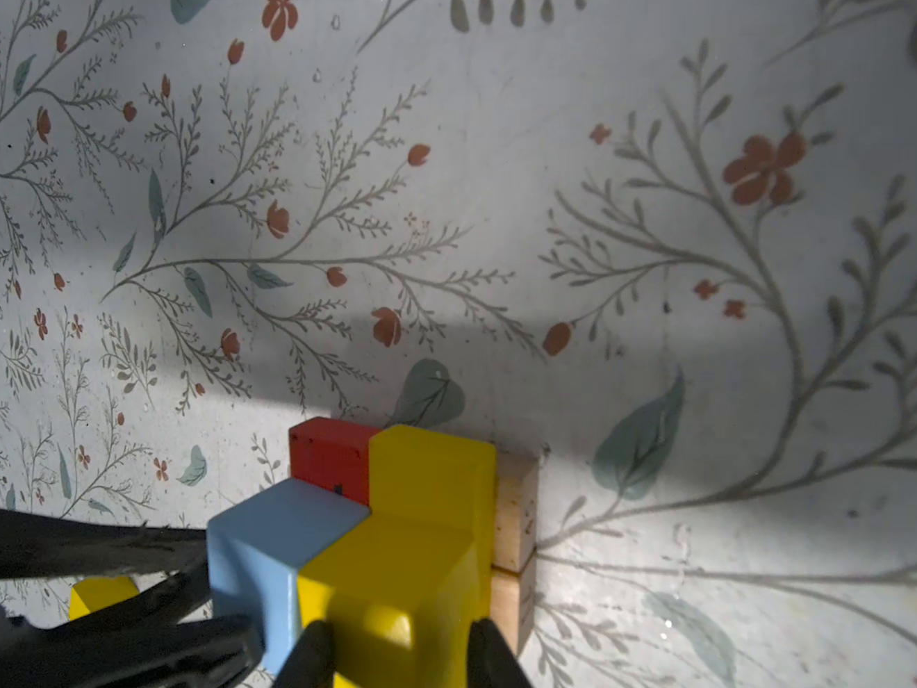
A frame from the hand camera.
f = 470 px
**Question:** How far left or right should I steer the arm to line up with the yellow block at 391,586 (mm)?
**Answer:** 1 millimetre left

